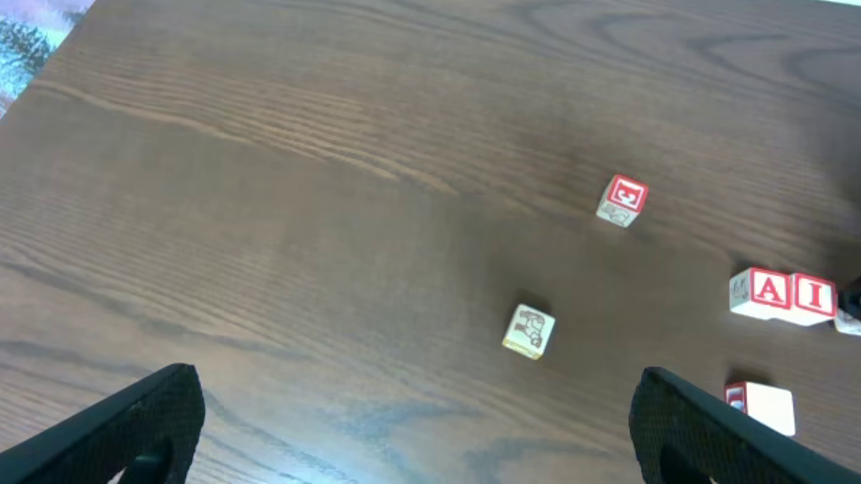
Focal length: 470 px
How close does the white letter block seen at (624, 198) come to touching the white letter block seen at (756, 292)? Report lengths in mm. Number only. 91
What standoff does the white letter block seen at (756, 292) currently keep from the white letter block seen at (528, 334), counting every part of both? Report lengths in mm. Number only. 154
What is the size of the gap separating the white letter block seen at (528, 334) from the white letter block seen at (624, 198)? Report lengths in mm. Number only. 116
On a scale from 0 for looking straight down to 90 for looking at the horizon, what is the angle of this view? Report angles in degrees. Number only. 22
